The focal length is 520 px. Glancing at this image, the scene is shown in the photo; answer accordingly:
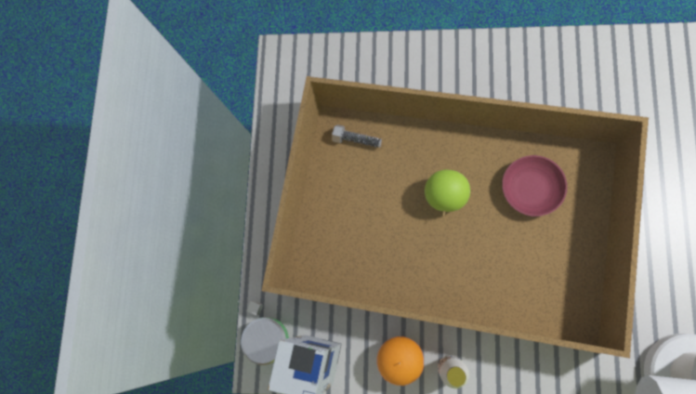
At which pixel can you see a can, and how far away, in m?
[263, 340], 0.958 m

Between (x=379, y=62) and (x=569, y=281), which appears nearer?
(x=569, y=281)

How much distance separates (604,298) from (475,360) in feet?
0.835

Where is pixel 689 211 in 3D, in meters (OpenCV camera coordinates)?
(0.628, 0.027, 0.952)

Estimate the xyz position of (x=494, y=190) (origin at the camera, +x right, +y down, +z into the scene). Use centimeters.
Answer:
(28.2, -1.2, 99.9)

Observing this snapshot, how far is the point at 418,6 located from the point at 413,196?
1.080 meters

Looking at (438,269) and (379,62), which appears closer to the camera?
(438,269)

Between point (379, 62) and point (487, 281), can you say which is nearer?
point (487, 281)

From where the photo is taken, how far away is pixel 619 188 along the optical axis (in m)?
0.938

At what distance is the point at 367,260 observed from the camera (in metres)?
0.999

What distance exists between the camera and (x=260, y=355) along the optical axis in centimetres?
95.3

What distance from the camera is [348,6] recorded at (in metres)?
1.885

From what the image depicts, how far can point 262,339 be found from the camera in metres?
0.959

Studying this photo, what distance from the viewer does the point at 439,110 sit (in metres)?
0.990

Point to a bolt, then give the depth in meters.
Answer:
(354, 137), 1.031 meters

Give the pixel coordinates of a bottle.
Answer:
(453,372)

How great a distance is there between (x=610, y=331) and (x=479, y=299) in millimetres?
219

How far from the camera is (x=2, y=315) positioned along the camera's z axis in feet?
5.861

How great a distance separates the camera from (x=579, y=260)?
3.127 ft

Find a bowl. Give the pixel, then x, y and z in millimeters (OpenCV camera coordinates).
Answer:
(534, 185), at (355, -22, 989)

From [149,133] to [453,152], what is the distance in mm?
642
